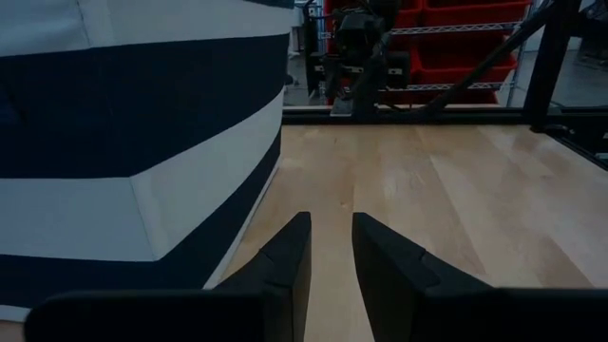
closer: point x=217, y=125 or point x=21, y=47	point x=21, y=47
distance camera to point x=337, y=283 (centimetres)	29
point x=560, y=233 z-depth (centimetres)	33
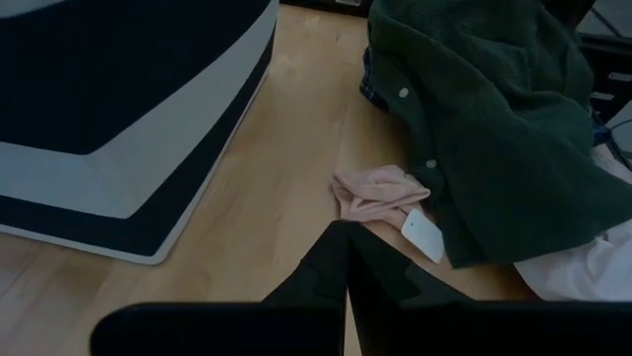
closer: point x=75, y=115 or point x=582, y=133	point x=75, y=115
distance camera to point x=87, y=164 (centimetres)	15
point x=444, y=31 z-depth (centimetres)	34
